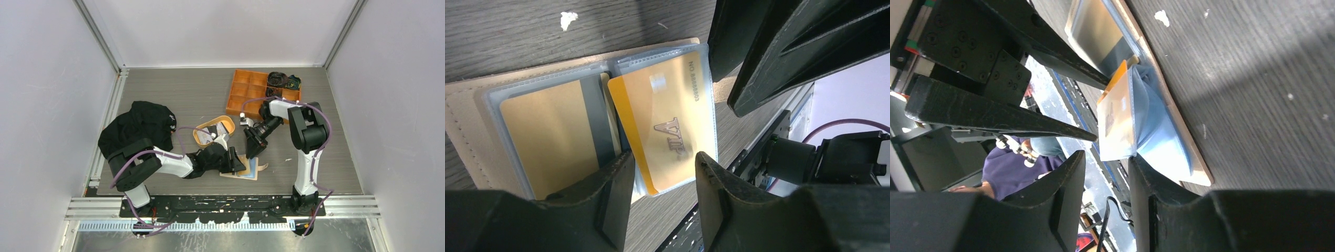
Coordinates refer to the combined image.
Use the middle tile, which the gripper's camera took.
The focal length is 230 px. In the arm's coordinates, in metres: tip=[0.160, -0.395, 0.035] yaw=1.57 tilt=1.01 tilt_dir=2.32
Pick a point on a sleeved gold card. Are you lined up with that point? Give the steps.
Sleeved gold card: at (671, 120)
Spot straight below the gripper: (663, 154)
Gap right in the picture: about -0.001 m
Gap up in the picture: about 0.024 m
Picture right, in the arm's axes = (cos(yaw), sin(yaw)) = (cos(1.57), sin(1.57)) = (0.001, 1.000)
Picture up, in the arm's axes = (-sin(yaw), cos(yaw)) = (-1.000, 0.001)
Move = gap right * picture right + gap up * picture up = -0.001 * (0.001, 1.000) + 0.024 * (-1.000, 0.001) = (-0.024, -0.001) m
New position = tip + move = (0.160, -0.395) + (-0.024, -0.001) = (0.136, -0.396) m
Distance to move = sqrt((-0.024)^2 + (-0.001)^2) = 0.024 m
Lined up (within 0.02 m)? 0.024 >= 0.02, so no
